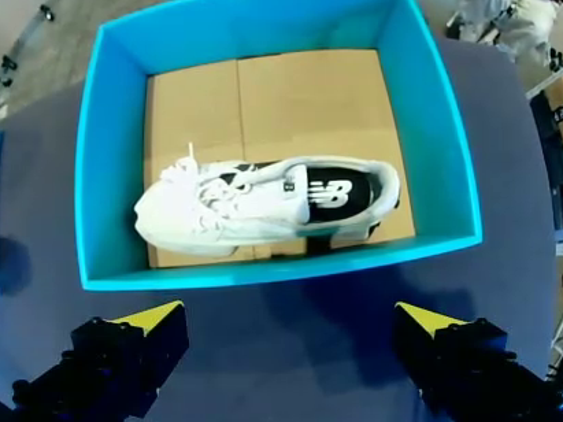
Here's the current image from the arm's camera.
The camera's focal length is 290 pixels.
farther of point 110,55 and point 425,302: Point 425,302
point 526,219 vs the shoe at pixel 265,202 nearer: The shoe at pixel 265,202
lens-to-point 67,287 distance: 35.8 cm
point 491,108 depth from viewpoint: 37.0 cm
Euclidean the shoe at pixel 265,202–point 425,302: 26.4 cm
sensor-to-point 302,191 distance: 24.6 cm
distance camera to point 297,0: 26.8 cm
